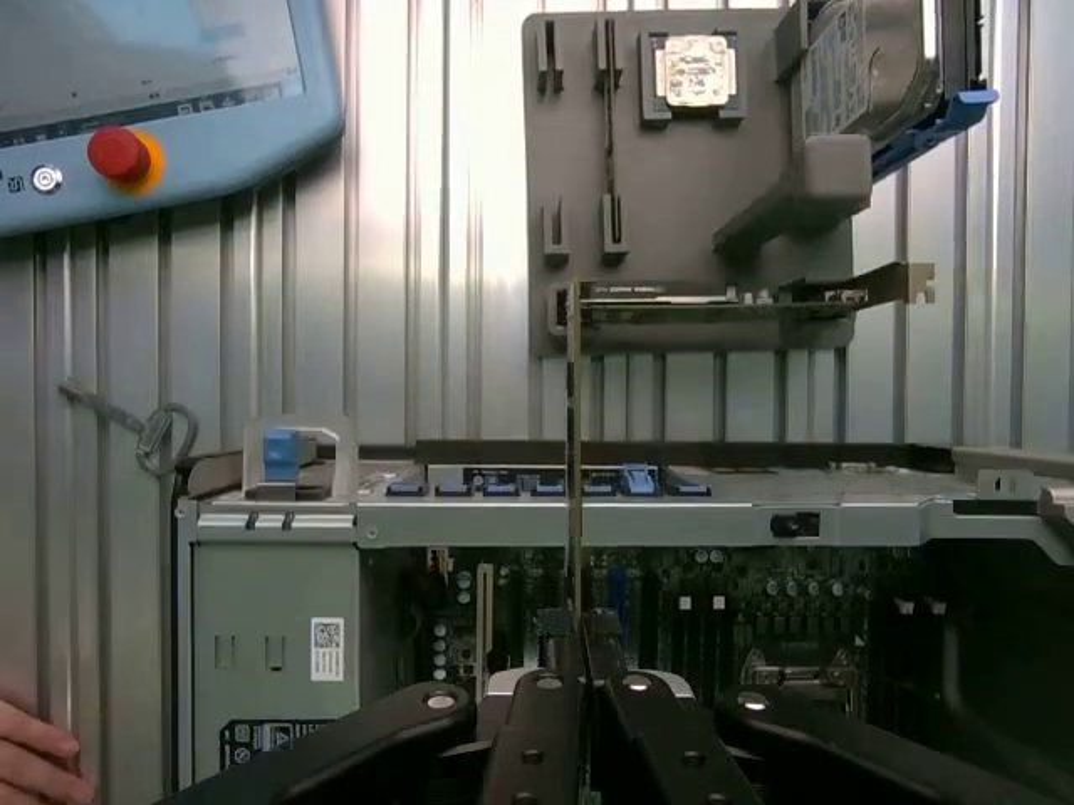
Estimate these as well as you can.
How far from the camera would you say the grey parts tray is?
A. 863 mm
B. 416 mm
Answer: B
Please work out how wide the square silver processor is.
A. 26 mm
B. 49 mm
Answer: B
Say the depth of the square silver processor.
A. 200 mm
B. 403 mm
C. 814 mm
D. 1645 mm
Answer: B
